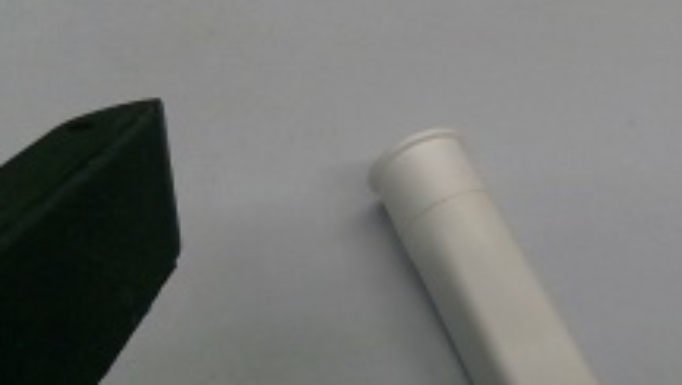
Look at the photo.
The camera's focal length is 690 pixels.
Prompt: Say the depth of pixel [348, 216].
Response: 18.3 centimeters.

Prompt: What distance is pixel [509, 380] from the camera at?
Response: 14.4 centimeters.

Prompt: Judge whether pixel [263, 206] lies more than 30 centimeters away from the camera. True or false?
Response: False.

Prompt: Find the depth of pixel [364, 29].
Response: 21.9 centimeters.

Prompt: How far are pixel [519, 187] and pixel [626, 124] from each other?
Response: 4.7 centimeters.

Prompt: How far into the scene is pixel [626, 124], counting from the camera?
Response: 20.5 centimeters.

